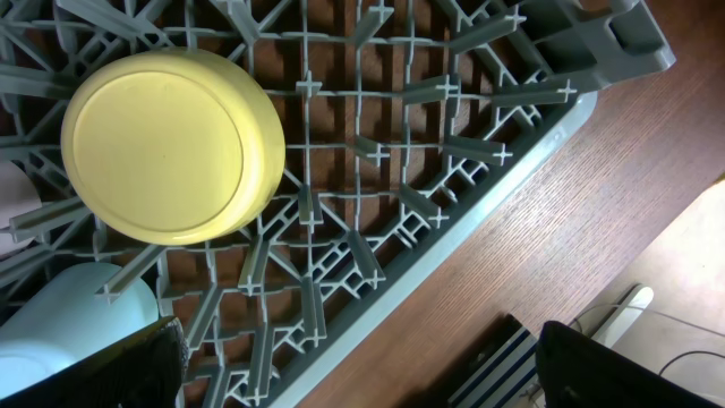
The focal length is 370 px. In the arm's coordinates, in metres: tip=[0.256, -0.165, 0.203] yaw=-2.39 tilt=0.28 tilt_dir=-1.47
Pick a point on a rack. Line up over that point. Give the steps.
Rack: at (454, 147)
Where the gripper would land: (317, 198)
Gap right in the image ≈ 0.103 m
Gap up in the image ≈ 0.037 m
Image right, in the arm's axes = (cos(yaw), sin(yaw)) = (cos(-2.39), sin(-2.39)) = (-0.731, -0.683)
Image up, in the arm's axes = (-sin(yaw), cos(yaw)) = (0.683, -0.731)
Move = gap right · image right + gap up · image up = 0.103 · (-0.731, -0.683) + 0.037 · (0.683, -0.731) = (-0.050, -0.097) m
New position = tip + move = (0.256, -0.165) + (-0.050, -0.097) = (0.206, -0.262) m
Distance to move = √((-0.050)² + (-0.097)²) = 0.109 m
Lined up before the move (within 0.02 m)? 0.109 ≥ 0.02, so no
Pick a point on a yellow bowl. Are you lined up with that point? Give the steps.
Yellow bowl: at (170, 147)
Where the gripper would land: (317, 198)
Gap right in the image ≈ -0.079 m
Gap up in the image ≈ 0.042 m
Image right, in the arm's axes = (cos(yaw), sin(yaw)) = (cos(-2.39), sin(-2.39)) = (-0.731, -0.683)
Image up, in the arm's axes = (-sin(yaw), cos(yaw)) = (0.683, -0.731)
Move = gap right · image right + gap up · image up = -0.079 · (-0.731, -0.683) + 0.042 · (0.683, -0.731) = (0.086, 0.023) m
New position = tip + move = (0.256, -0.165) + (0.086, 0.023) = (0.342, -0.142) m
Distance to move = √(0.086² + 0.023²) = 0.089 m
Lined up (within 0.02 m)? 0.089 ≥ 0.02, so no
